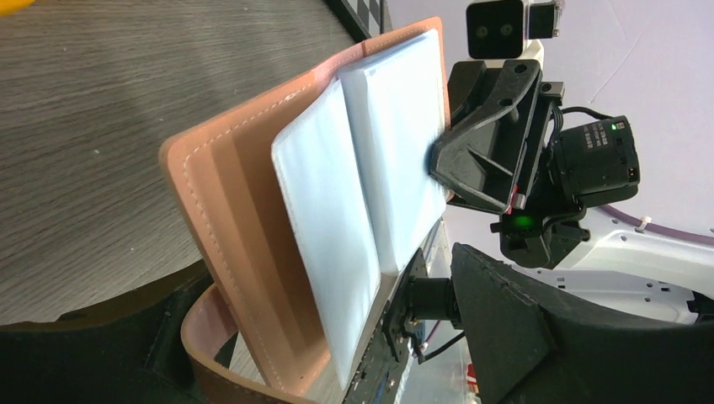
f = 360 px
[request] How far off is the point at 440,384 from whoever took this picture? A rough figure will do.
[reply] approx. 68 cm
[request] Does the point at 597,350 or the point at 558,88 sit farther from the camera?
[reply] the point at 558,88
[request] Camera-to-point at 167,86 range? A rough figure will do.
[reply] approx. 22 cm
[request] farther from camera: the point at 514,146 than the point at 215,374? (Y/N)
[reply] Y
